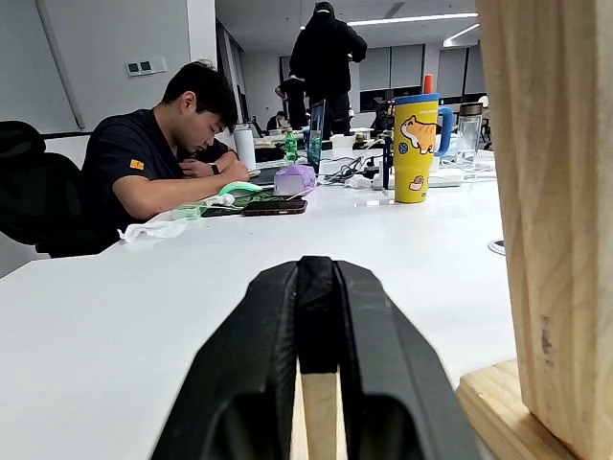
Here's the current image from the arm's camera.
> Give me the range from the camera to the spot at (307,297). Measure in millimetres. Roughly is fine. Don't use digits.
Eighty-one millimetres.
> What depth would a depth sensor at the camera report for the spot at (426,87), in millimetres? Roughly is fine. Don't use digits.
Five hundred fifty-five millimetres.
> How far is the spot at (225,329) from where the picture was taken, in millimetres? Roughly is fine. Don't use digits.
Sixty-six millimetres.
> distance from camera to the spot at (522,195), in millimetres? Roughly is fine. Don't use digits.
One hundred ten millimetres.
